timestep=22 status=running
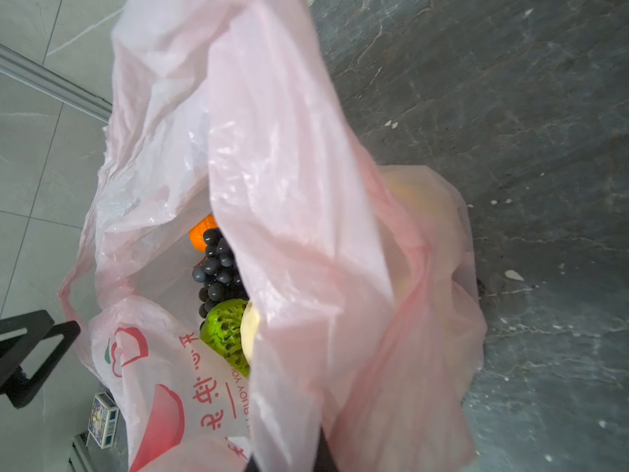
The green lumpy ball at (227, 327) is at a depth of 24 centimetres.
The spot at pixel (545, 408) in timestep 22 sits 16 centimetres from the camera.
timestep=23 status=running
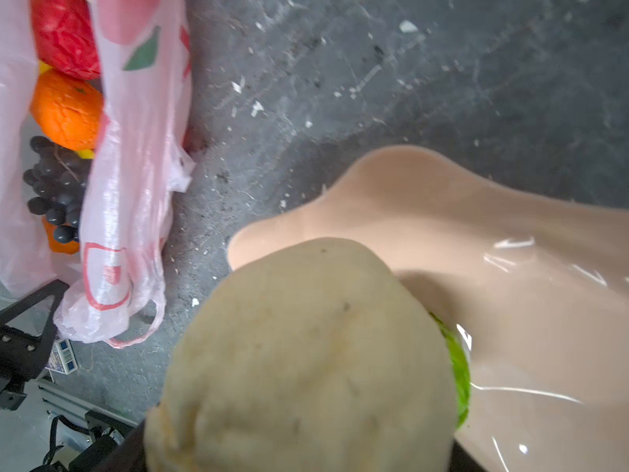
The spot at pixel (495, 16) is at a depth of 15 centimetres.
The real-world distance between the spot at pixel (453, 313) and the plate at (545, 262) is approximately 5 centimetres.
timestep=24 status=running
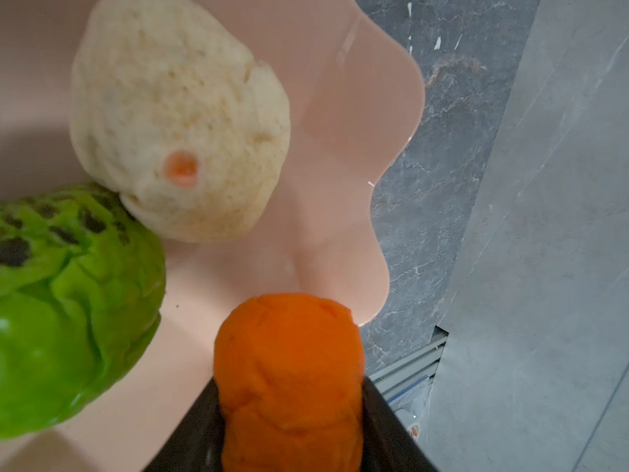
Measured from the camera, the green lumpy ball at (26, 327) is 5 centimetres away.
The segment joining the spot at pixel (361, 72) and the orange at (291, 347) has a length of 11 centimetres.
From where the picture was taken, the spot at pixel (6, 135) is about 8 centimetres away.
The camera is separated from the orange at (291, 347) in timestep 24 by 8 centimetres.
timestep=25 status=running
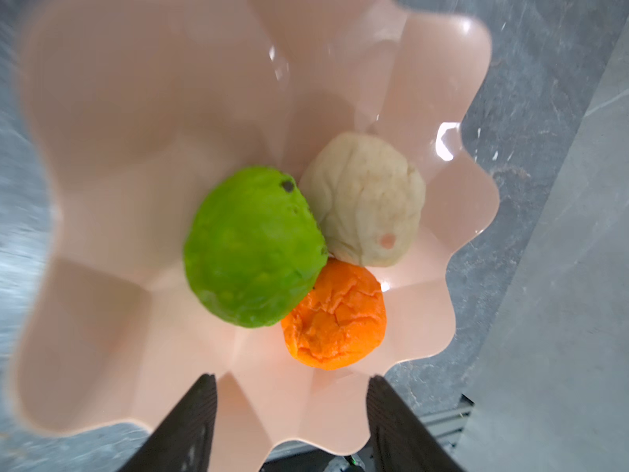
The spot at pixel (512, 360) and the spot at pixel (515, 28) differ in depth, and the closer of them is the spot at pixel (515, 28).
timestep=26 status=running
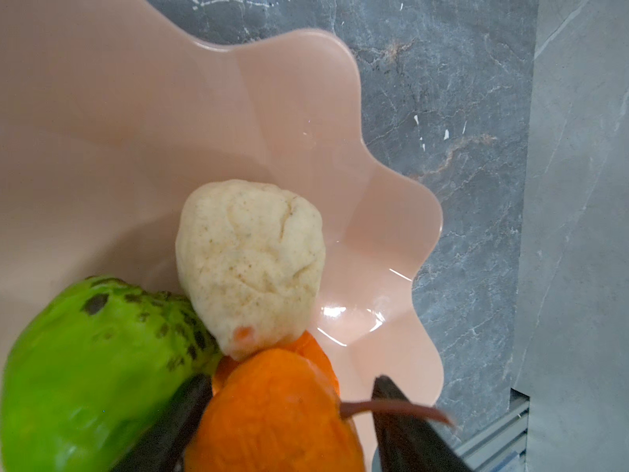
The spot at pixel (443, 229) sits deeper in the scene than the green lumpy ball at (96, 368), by 21 centimetres.
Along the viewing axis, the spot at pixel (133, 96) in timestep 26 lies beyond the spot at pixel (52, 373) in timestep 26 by 3 centimetres.
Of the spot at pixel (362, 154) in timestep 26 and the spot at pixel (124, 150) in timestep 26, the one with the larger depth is the spot at pixel (362, 154) in timestep 26.
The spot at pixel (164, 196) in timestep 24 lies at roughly 7 centimetres from the camera.
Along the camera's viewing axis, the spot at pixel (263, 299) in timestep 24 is 8 centimetres out.
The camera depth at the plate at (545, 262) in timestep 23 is 16 centimetres.
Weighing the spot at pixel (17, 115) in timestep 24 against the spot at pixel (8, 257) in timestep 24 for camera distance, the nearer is the spot at pixel (8, 257) in timestep 24.
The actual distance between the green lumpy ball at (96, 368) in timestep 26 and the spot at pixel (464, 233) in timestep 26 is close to 33 centimetres.
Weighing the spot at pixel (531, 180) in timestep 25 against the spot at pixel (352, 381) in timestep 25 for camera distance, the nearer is the spot at pixel (352, 381) in timestep 25.
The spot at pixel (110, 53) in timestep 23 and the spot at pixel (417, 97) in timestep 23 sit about 18 centimetres from each other.
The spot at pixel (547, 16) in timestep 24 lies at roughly 38 centimetres from the camera.
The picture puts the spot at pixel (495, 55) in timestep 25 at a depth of 27 centimetres.
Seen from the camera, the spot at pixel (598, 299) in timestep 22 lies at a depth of 16 centimetres.
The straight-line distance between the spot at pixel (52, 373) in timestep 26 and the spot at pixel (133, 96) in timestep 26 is 10 centimetres.
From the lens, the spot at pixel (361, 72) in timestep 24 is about 12 centimetres away.
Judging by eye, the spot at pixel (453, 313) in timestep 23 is 18 centimetres from the camera.
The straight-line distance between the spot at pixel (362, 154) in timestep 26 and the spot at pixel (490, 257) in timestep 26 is 28 centimetres.
